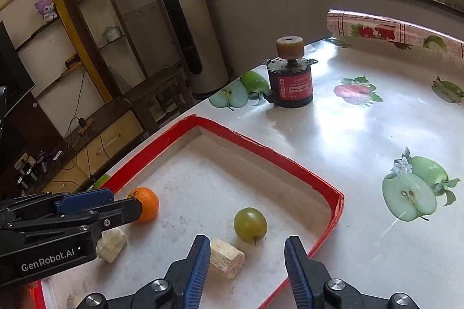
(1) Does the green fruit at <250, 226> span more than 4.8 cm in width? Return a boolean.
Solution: false
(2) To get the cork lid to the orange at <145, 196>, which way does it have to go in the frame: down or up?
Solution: down
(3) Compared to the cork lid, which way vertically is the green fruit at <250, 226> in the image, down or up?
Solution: down
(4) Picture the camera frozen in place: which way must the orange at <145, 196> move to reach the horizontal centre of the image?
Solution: right
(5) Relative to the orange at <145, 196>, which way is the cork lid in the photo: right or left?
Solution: right
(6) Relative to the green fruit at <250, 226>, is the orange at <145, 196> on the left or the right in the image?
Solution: left
